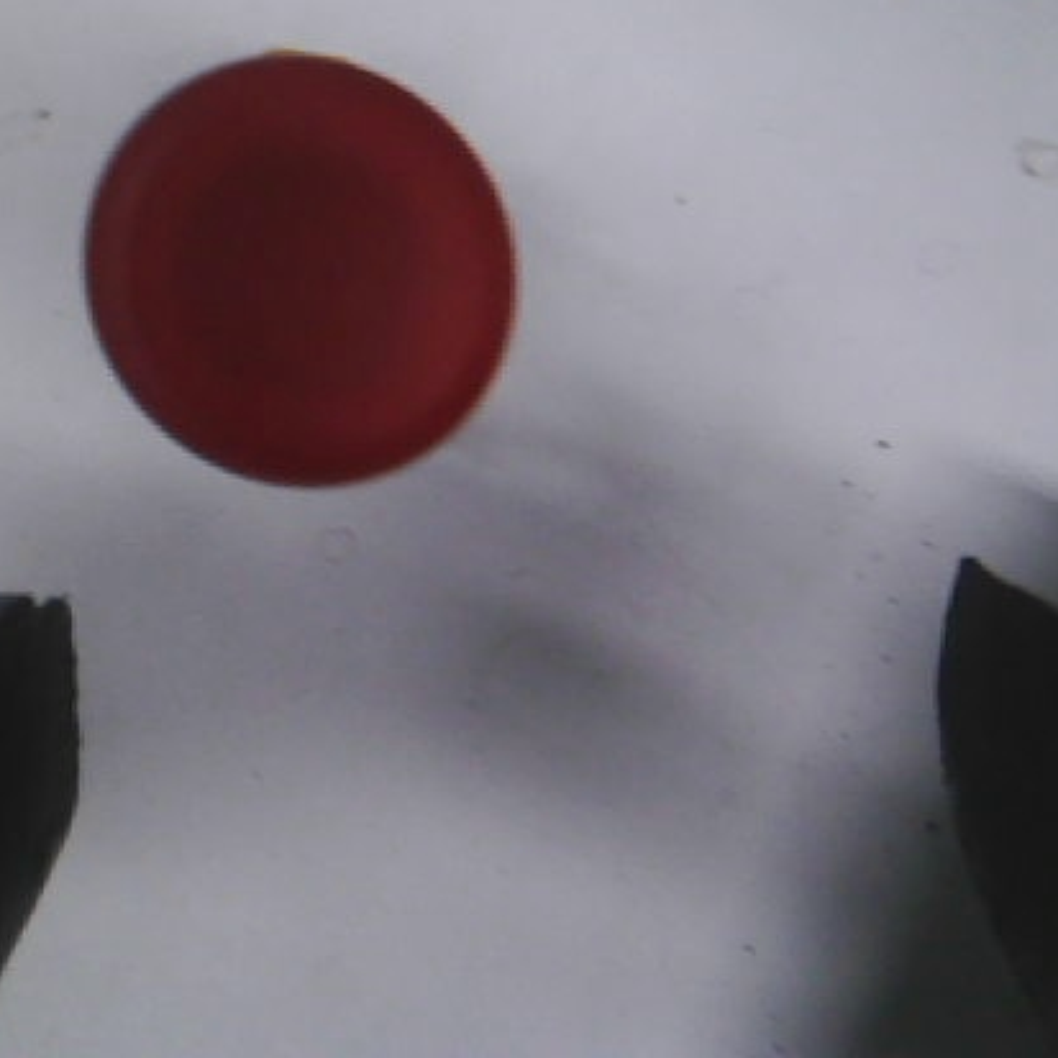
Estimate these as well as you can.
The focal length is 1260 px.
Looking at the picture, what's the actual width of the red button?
4 centimetres.

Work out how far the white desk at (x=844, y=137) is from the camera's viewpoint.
19 centimetres.

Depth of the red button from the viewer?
11 centimetres.

